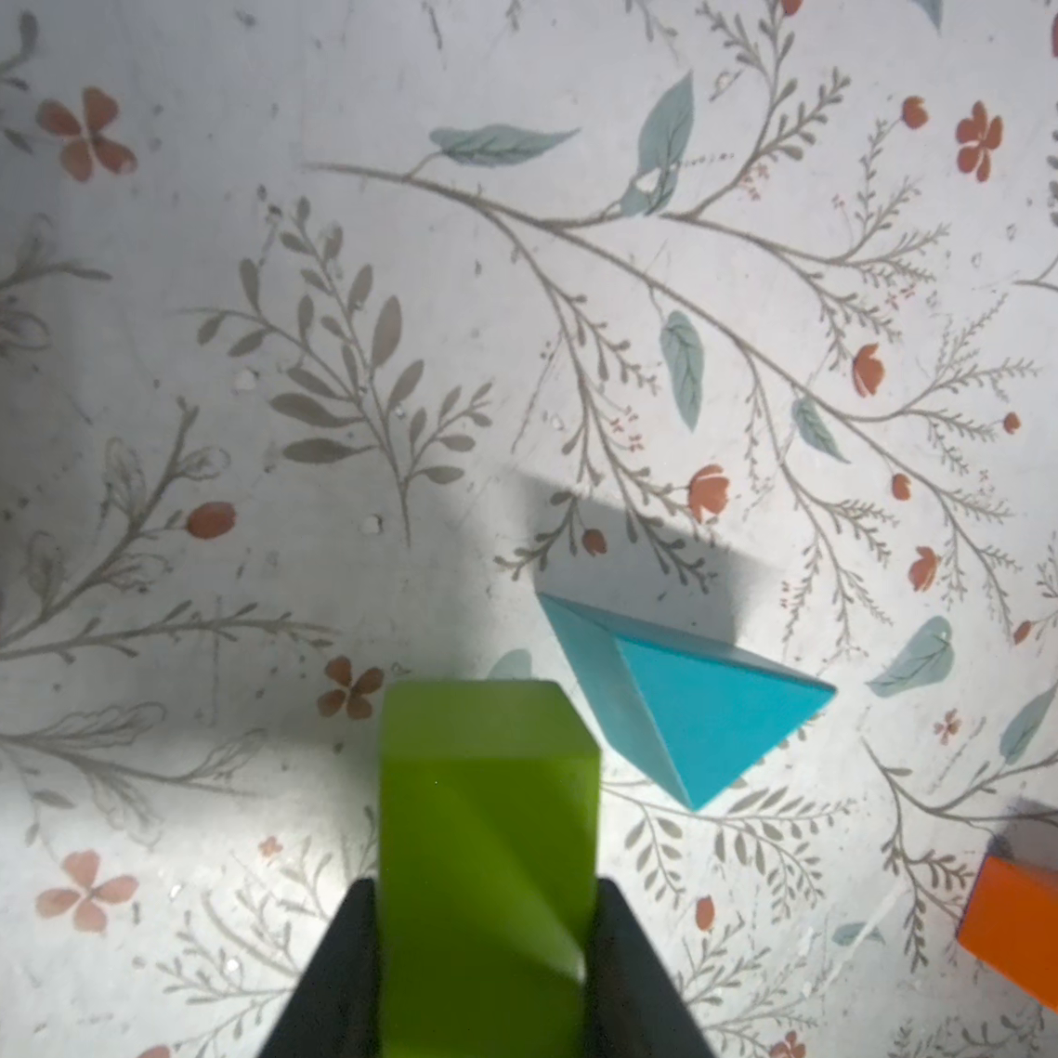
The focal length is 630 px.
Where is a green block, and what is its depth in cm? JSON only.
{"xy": [489, 752], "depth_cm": 7.9}
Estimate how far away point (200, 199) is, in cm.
9.6
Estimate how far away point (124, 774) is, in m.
0.10
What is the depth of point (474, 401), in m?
0.12
